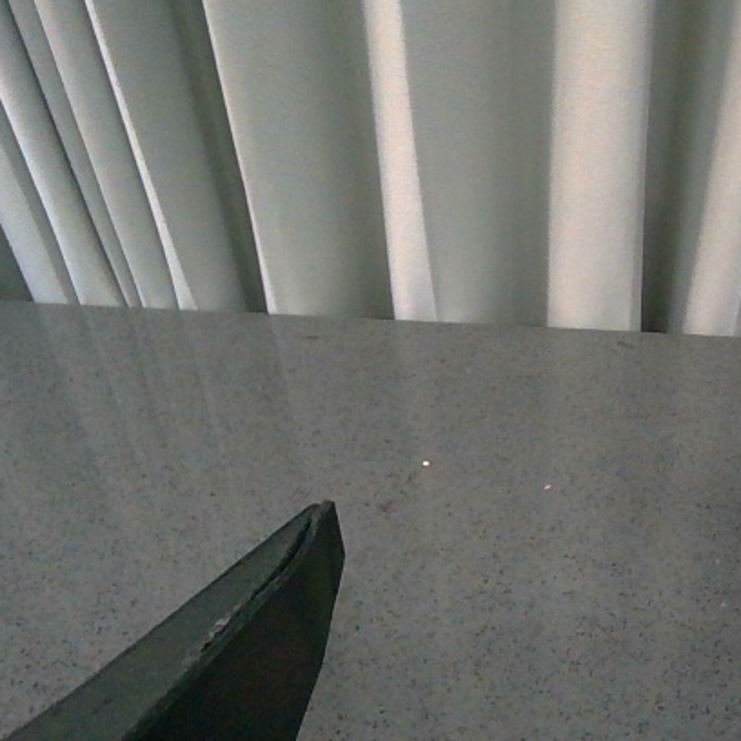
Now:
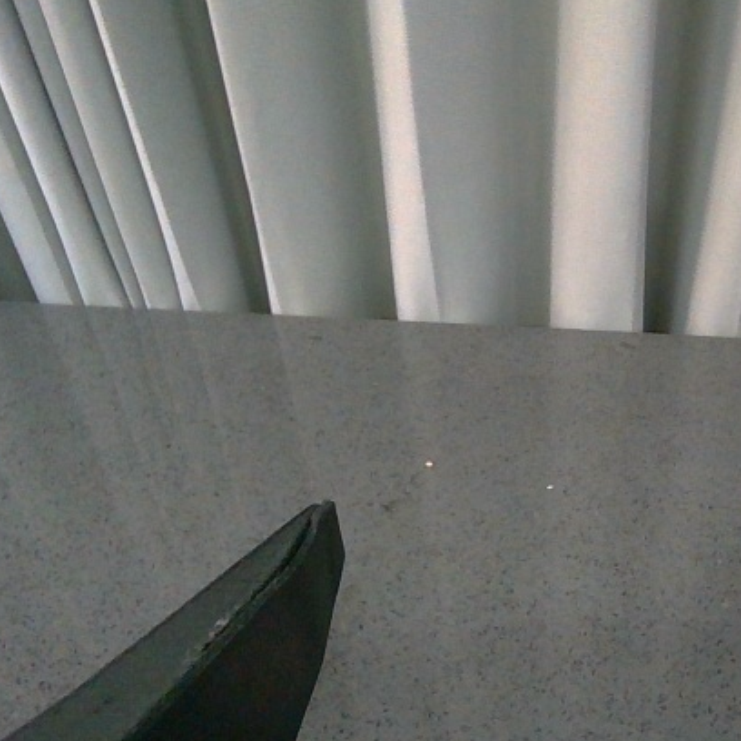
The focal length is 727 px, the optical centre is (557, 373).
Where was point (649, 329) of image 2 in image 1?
[646, 328]
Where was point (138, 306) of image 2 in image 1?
[134, 305]
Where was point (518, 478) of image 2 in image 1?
[515, 478]
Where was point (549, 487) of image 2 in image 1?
[546, 487]
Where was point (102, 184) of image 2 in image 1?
[98, 184]
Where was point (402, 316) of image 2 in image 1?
[399, 316]
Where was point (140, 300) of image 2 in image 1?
[136, 300]
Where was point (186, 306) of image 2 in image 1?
[182, 305]
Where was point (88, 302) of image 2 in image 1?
[83, 302]
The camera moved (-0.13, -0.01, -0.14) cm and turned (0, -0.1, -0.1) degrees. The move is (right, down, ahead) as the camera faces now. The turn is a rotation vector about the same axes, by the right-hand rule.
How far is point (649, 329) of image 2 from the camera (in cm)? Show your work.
Match in image 1: (646, 328)
Lens distortion: small
Corrected for the turn = (646, 328) rotated by (0, 0.1, 0.1) degrees = (647, 328)
Disparity in x = 647 - 649 = -2 px, too small to triangulate
Estimated depth ≈ 71.7 cm
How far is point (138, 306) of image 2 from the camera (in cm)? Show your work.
Match in image 1: (134, 305)
Lens distortion: small
Corrected for the turn = (134, 305) rotated by (0, 0.1, 0.1) degrees = (136, 304)
Disparity in x = 136 - 138 = -2 px, too small to triangulate
Estimated depth ≈ 70.5 cm
